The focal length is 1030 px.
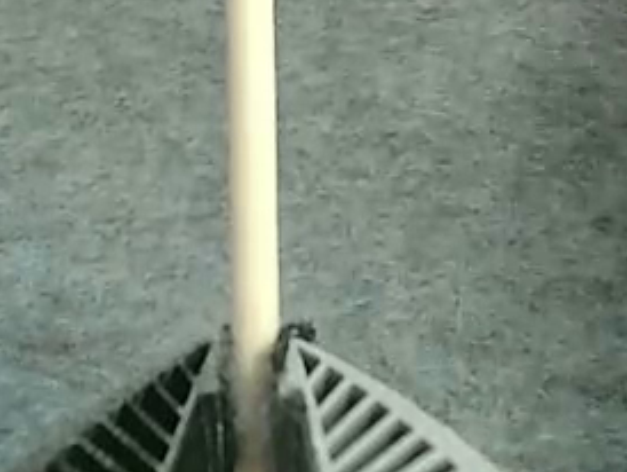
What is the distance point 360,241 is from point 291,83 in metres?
0.073

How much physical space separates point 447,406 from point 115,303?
9.3 centimetres

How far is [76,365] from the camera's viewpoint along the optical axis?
268mm

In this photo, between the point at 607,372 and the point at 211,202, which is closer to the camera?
the point at 607,372

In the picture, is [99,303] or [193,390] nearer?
[193,390]

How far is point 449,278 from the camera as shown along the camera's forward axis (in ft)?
0.946

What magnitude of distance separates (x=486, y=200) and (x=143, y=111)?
114mm

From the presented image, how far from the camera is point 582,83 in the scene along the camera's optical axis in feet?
1.131

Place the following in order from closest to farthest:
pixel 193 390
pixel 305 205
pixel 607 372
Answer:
pixel 193 390 < pixel 607 372 < pixel 305 205

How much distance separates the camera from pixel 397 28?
365 millimetres

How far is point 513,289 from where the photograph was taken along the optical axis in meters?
0.286

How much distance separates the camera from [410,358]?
27.0cm

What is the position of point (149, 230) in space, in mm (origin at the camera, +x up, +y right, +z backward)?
(2, -48, -299)

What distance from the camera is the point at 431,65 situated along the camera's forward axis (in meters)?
0.351

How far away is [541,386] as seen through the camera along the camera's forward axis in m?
0.266

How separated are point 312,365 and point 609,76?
0.814 feet

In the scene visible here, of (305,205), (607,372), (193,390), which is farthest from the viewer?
(305,205)

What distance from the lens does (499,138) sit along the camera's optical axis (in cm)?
32.7

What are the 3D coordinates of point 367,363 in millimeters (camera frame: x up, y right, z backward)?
(-33, 14, -267)

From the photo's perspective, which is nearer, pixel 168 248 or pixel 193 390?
pixel 193 390

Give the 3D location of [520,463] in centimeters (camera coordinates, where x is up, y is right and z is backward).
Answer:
(-5.4, 4.9, -25.1)

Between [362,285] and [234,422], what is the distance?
153 millimetres

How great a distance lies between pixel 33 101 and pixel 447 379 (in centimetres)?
16.6
